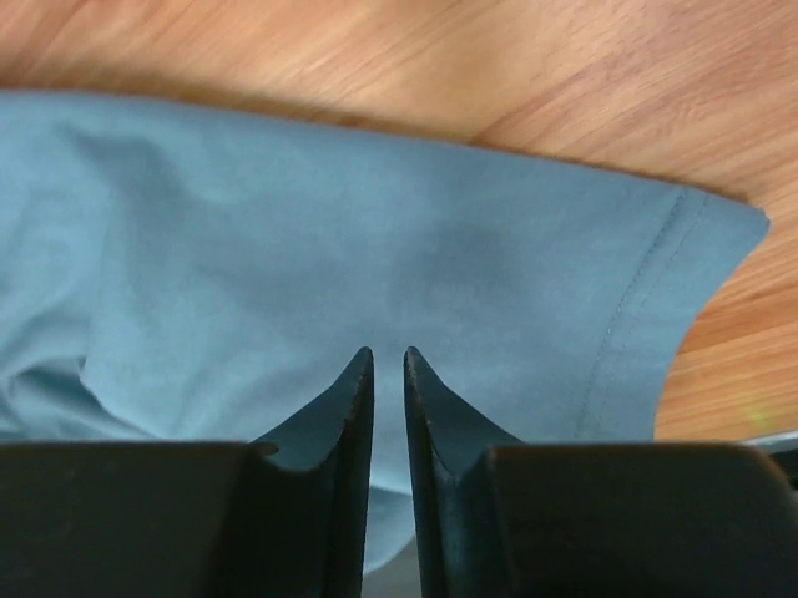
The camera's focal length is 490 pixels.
**Which side would I find the hemmed sleeve at pixel x=524, y=274 on relative to my fingers, left or right? Reply in plain English.**
Looks like right.

**How far must I push the gripper forward so the fingertips line up with the hemmed sleeve at pixel x=524, y=274? Reply in plain English.**
1.1 in or so.

